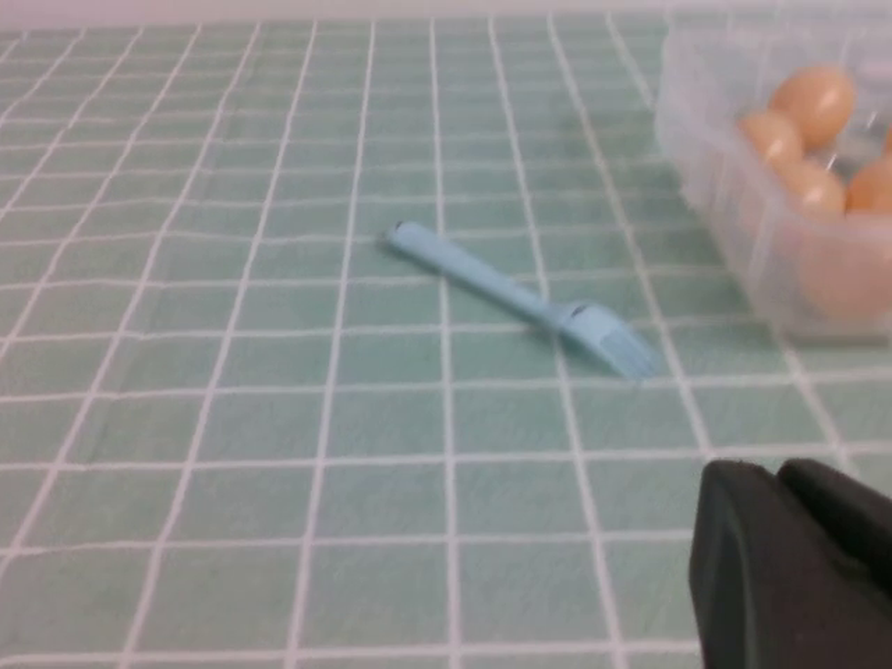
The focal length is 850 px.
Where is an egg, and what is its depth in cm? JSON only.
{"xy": [816, 96], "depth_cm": 45.9}
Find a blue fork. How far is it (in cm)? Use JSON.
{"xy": [587, 324], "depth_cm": 34.3}
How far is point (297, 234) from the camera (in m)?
0.426
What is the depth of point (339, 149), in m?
0.503
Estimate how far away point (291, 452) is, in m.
0.305
